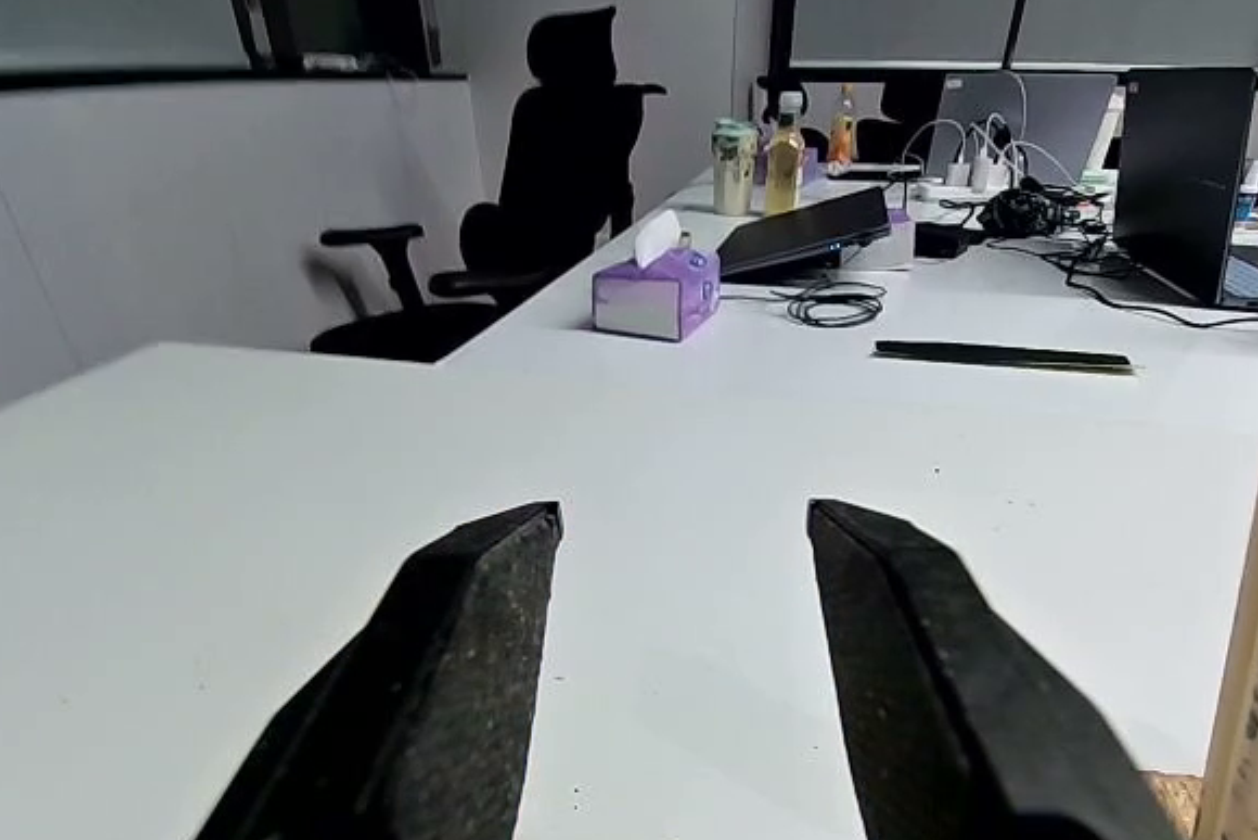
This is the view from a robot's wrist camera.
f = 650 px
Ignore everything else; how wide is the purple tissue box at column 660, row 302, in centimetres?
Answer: 6.9 cm
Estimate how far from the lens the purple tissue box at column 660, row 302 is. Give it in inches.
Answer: 24.0 in
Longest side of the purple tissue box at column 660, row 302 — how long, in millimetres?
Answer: 129 mm
